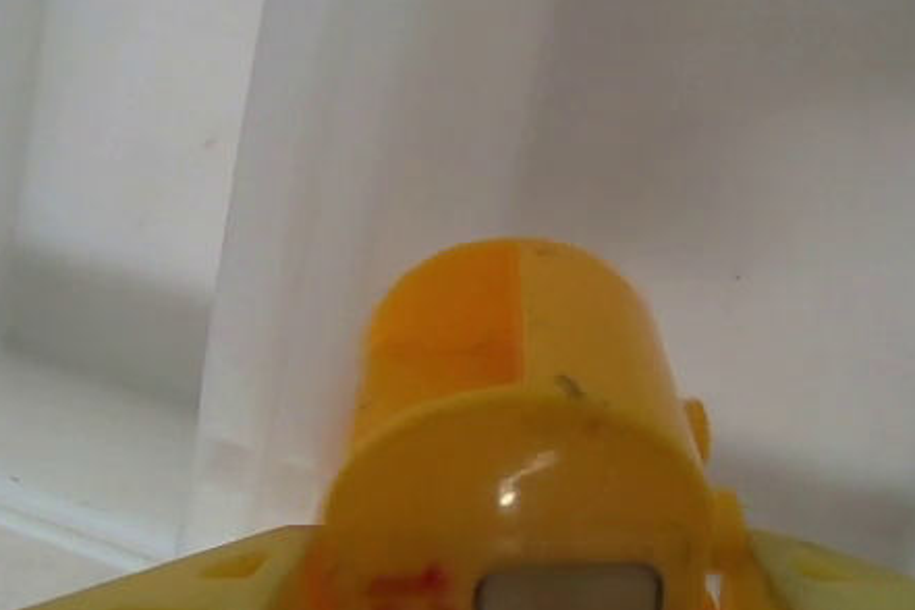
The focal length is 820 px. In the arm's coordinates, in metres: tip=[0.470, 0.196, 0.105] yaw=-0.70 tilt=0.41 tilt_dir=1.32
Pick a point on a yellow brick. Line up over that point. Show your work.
Yellow brick: at (511, 463)
Going straight down, the gripper lands at: (528, 567)
Error right in the picture ≈ 0.002 m
Error up in the picture ≈ 0.020 m
Picture right, in the arm's axes = (cos(yaw), sin(yaw)) = (cos(-0.70), sin(-0.70)) = (0.765, -0.644)
Picture up, in the arm's axes = (-sin(yaw), cos(yaw)) = (0.644, 0.765)
Move = error right × picture right + error up × picture up = 0.002 × (0.765, -0.644) + 0.020 × (0.644, 0.765) = (0.014, 0.014) m
New position = tip + move = (0.470, 0.196) + (0.014, 0.014) = (0.484, 0.210) m
Length of the move = √(0.014² + 0.014²) = 0.01980 m
Lined up already (within 0.02 m)? 0.01980 < 0.02, so yes
